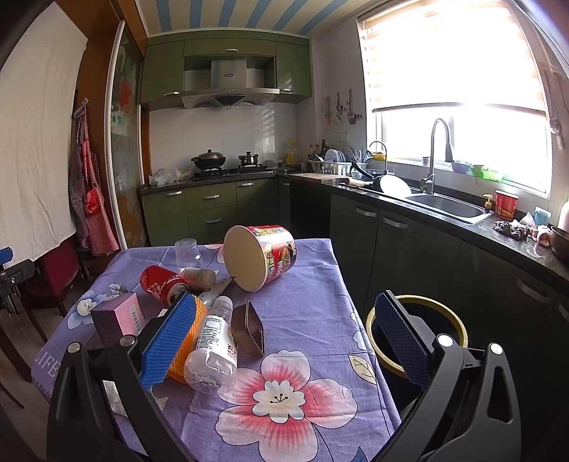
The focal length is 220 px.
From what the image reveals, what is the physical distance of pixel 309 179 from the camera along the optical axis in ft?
4.487

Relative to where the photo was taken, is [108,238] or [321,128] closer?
[108,238]

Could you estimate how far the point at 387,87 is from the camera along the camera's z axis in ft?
4.103

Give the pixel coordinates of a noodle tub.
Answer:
(261, 261)

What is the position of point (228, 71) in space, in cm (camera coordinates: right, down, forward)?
(-53.8, -160.8, 167.5)

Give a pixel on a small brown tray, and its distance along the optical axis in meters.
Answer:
(249, 332), 0.253 meters

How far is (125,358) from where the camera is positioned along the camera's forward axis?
53 mm

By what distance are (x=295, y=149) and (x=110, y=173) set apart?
1.955 metres

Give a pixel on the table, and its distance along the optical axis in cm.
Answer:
[313, 270], 49.2 cm

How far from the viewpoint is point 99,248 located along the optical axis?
1068 millimetres

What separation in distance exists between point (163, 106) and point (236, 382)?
7.927 ft

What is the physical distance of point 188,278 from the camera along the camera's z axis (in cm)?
40.8

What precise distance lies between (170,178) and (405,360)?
7.283ft

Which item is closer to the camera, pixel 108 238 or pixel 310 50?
pixel 108 238

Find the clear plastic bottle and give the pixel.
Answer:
(213,341)

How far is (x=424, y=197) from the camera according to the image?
3.142ft

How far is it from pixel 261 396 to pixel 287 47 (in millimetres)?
2631

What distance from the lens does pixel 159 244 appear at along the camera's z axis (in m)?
1.799

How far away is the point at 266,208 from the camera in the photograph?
2045 mm

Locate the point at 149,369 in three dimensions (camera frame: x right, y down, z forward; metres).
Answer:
(-0.051, 0.052, 0.061)

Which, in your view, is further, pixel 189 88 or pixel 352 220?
pixel 189 88
